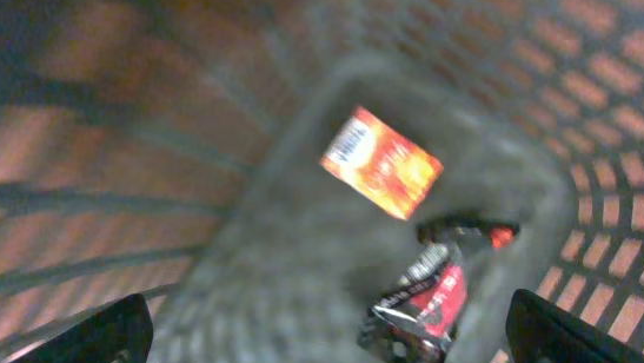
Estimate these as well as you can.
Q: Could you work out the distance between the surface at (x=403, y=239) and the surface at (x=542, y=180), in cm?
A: approx. 12.3 cm
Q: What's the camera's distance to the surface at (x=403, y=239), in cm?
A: approx. 30.9 cm
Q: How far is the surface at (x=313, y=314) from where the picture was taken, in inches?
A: approx. 12.2 in
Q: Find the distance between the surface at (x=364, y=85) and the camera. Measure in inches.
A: approx. 12.3 in
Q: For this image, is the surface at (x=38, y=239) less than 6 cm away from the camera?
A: no
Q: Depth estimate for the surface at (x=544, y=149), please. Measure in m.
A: approx. 0.293 m
